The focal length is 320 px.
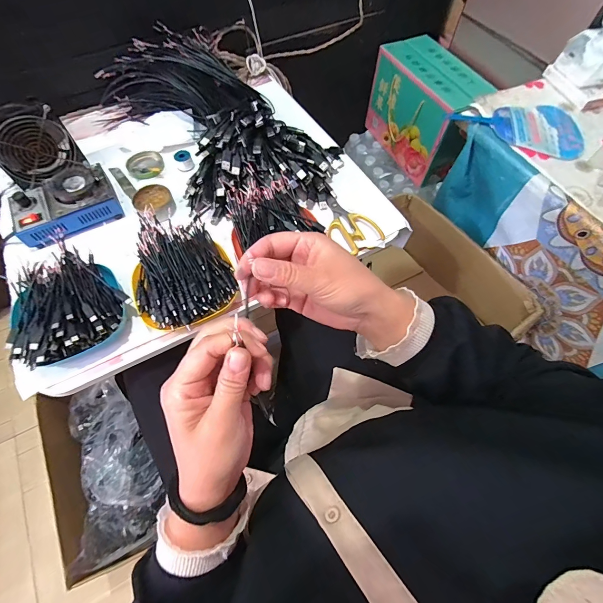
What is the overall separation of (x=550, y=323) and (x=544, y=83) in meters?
0.506

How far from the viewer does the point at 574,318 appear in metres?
0.619

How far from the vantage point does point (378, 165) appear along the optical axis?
3.295ft

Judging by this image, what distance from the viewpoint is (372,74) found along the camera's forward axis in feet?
3.145

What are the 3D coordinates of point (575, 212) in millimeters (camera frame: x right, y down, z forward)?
(456, -148, 536)

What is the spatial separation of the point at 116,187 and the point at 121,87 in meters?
0.265

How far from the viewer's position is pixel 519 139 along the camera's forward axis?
60.2 centimetres

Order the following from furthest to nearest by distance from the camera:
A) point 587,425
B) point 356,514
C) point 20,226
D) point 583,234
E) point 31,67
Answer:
point 31,67 > point 583,234 > point 20,226 > point 356,514 > point 587,425

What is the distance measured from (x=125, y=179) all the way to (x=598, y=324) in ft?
2.956

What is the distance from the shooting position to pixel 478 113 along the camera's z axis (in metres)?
0.638

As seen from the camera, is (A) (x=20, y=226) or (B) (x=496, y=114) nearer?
(A) (x=20, y=226)

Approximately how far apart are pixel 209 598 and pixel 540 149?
80.4 cm

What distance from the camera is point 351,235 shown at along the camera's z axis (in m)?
0.516

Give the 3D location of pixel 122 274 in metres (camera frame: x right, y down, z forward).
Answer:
(-0.274, -0.042, 0.493)

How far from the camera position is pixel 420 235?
2.871 ft

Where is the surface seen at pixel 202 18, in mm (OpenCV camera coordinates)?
(-204, -585, 666)

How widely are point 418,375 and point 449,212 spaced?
601 millimetres

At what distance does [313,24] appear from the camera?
792 mm

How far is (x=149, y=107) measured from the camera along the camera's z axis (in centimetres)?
67.7

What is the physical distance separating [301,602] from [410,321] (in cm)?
21.9

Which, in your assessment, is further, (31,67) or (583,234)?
(31,67)

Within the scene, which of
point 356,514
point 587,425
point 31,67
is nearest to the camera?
point 587,425

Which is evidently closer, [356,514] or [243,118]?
[356,514]
